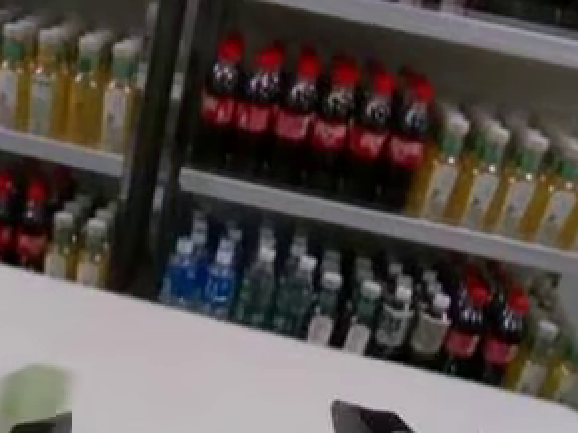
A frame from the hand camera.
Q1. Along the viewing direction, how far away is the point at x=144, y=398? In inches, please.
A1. 16.5 in

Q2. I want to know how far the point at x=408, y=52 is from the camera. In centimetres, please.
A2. 151.2 cm

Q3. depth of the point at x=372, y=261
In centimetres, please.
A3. 147.5 cm

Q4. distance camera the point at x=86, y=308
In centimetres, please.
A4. 51.1 cm

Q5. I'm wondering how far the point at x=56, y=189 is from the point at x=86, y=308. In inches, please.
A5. 37.0 in

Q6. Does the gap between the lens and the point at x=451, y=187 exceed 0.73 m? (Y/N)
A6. Y

